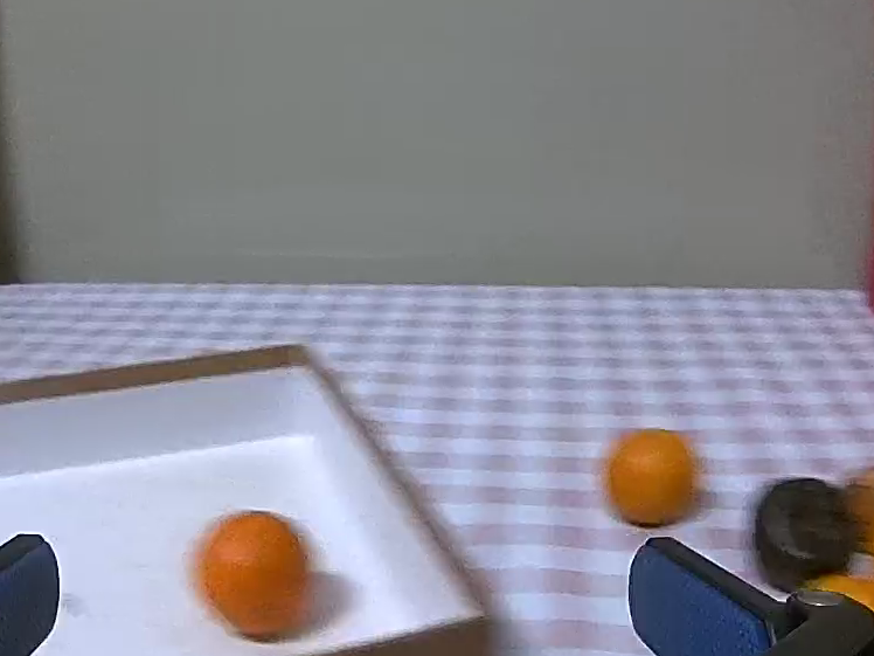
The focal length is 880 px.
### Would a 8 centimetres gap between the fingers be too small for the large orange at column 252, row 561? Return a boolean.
false

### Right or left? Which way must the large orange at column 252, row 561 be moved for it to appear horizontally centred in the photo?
right

